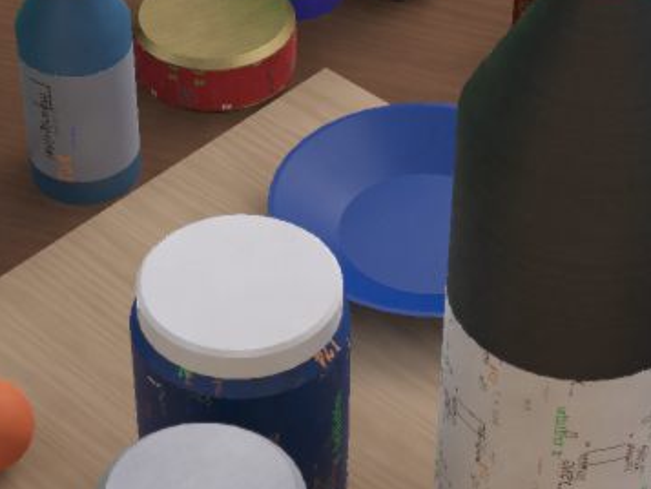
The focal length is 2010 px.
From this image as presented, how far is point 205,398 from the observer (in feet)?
2.45

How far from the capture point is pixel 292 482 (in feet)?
2.29

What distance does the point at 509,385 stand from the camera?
2.244 feet

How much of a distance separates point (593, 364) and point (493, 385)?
0.129 feet

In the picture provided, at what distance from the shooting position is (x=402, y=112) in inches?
39.10

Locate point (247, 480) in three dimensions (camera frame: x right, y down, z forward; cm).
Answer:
(-2.7, 8.2, 69.8)

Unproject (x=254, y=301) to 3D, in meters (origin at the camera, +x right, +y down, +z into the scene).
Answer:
(-0.027, 0.021, 0.754)

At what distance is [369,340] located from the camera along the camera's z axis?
2.969ft

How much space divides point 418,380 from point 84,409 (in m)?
0.15

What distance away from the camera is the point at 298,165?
37.97 inches

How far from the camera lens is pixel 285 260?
2.530 ft

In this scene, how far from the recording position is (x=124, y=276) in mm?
934

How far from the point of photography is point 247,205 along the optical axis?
3.190 ft

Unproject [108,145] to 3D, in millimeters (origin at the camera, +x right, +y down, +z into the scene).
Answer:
(-103, -47, 952)
